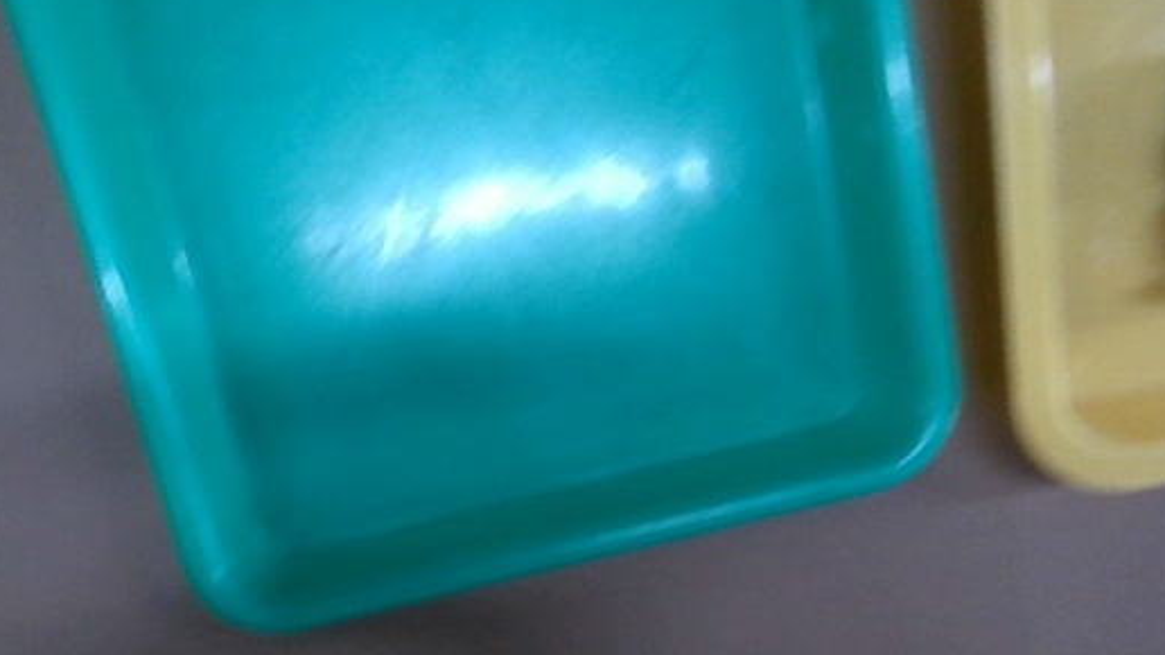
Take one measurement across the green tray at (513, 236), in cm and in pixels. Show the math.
Actual size ≈ 25.3 cm
Opposite edges: (95, 277), (925, 169)
Size in the image = √((925 - 95)² + (277 - 169)²) = 837 px
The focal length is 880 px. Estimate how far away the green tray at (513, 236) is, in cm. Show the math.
Distance = focal length · actual size / size in the image = 880 · 25.3 / 837 = 26.6 cm
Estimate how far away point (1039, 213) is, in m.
0.26
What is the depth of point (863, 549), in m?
0.31
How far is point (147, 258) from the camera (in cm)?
27.6
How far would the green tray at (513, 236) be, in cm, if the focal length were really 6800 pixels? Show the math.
Distance = focal length · actual size / size in the image = 6800 · 25.3 / 837 = 205.5 cm
